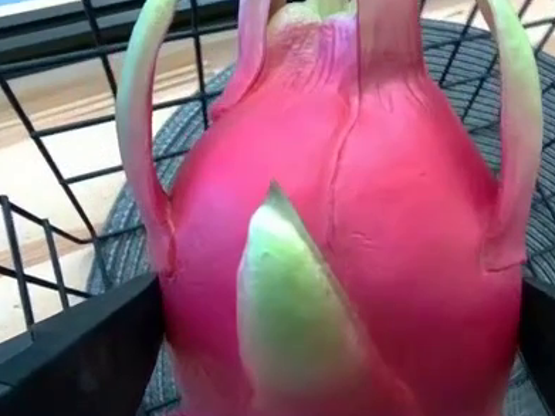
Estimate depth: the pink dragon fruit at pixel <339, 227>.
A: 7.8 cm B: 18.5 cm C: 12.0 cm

A: 7.8 cm

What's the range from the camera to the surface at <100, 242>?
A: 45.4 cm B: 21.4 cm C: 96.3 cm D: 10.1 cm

B: 21.4 cm

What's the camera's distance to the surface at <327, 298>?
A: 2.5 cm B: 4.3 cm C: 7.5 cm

C: 7.5 cm

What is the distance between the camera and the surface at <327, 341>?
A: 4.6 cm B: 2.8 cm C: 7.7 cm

C: 7.7 cm

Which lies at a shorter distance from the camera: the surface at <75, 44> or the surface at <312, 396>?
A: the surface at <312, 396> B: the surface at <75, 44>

A: the surface at <312, 396>

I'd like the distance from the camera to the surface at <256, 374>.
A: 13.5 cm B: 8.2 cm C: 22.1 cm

B: 8.2 cm

